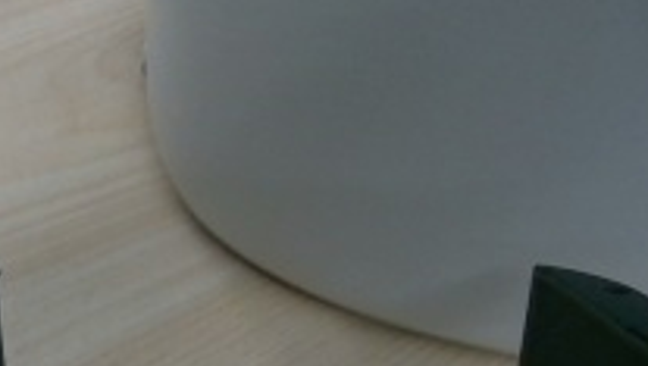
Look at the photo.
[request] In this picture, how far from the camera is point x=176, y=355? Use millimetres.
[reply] It's roughly 127 mm from the lens.
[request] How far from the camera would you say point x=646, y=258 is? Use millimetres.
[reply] I'd say 131 mm.
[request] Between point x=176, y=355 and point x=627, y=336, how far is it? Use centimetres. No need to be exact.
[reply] It's about 8 cm.
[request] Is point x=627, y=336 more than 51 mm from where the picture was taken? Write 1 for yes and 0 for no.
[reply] 1
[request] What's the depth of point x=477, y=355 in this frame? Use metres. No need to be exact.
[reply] That's 0.14 m.
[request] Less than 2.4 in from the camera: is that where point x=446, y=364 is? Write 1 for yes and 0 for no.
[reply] 0
